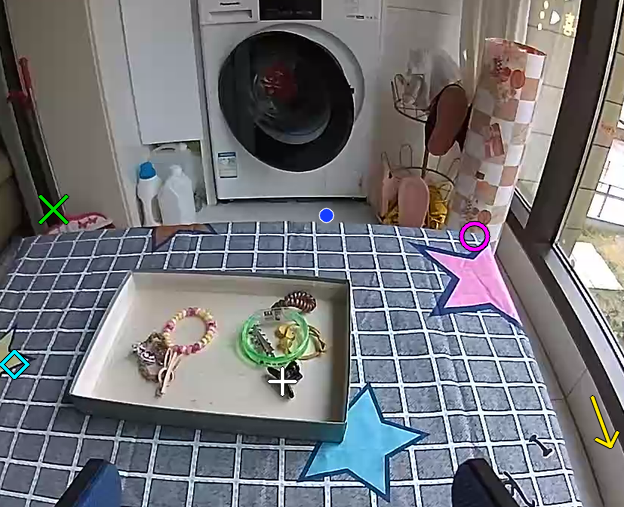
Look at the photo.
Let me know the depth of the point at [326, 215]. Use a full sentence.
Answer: The distance between the lens and the point at [326, 215] is 1756mm.
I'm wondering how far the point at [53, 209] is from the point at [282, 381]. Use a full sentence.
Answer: The distance from the point at [282, 381] to the point at [53, 209] is 1270mm.
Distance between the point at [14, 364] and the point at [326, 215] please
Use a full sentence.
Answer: Taking depth into account, the point at [14, 364] and the point at [326, 215] are 1365mm apart.
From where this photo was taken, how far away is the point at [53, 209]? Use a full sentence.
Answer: In camera coordinates, the point at [53, 209] has a depth of 1385mm.
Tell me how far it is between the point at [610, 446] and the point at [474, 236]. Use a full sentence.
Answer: distance from the point at [610, 446] to the point at [474, 236] is roughly 697mm
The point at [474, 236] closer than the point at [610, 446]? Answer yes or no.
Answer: yes
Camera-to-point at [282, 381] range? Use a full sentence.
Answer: The point at [282, 381] is at a depth of 471mm.
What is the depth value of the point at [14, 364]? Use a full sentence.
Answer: Looking through the camera, the point at [14, 364] is about 489mm away.
